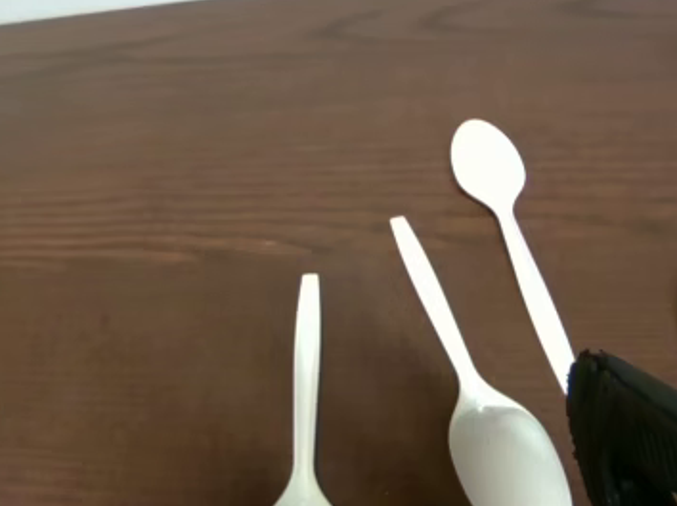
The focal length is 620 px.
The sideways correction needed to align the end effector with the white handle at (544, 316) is 122 millimetres to the right.
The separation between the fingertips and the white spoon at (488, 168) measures 282 millimetres.
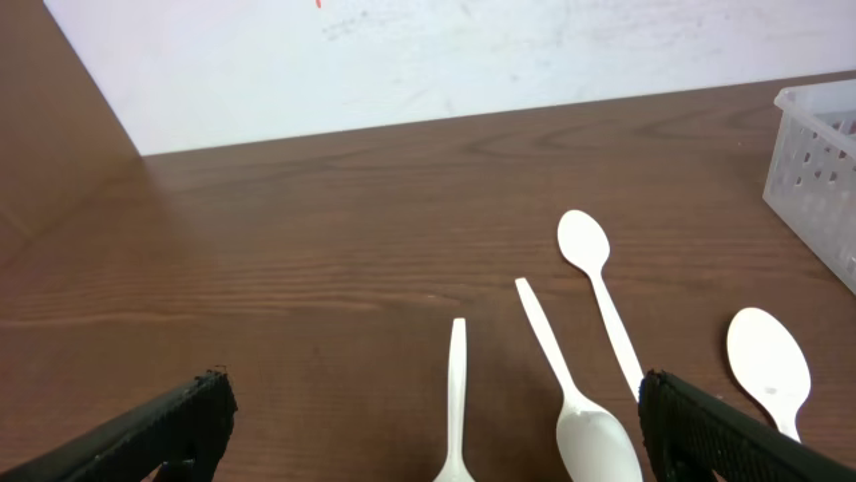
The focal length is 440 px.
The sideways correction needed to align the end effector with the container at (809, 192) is 267 millimetres to the right.
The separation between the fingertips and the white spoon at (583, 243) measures 284 millimetres.
